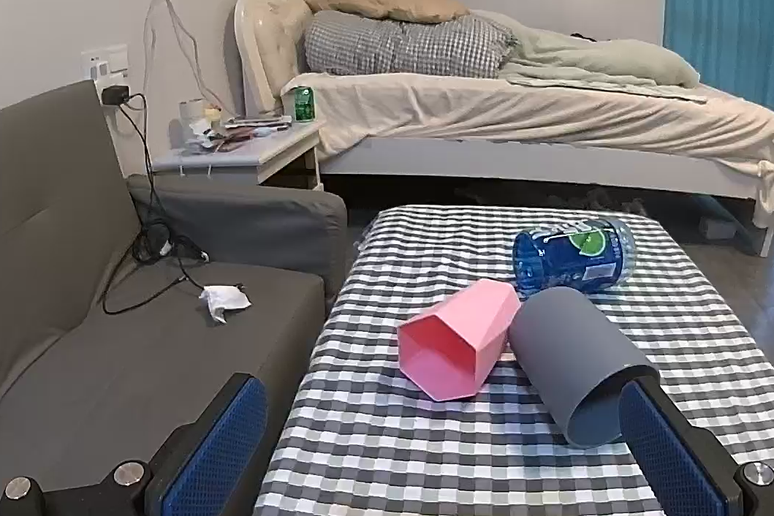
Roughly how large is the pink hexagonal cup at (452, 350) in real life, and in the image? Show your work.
Physical span ≈ 8.8 cm
Edge pixels: (407, 376), (513, 316)
Span in the image = √((513 - 407)² + (376 - 316)²) = 122 px
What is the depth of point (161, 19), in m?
1.008
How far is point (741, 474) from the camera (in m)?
0.062
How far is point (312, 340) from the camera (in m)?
0.820
